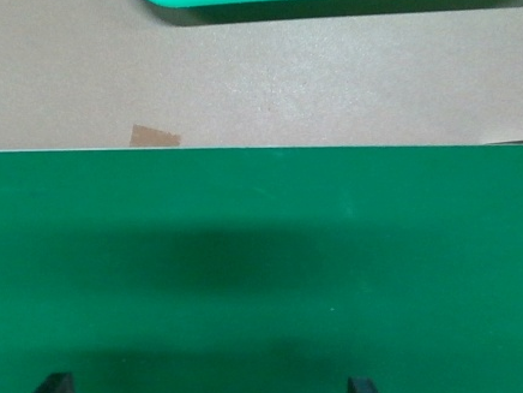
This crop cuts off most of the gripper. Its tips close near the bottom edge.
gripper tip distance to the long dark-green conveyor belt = 0.06 m
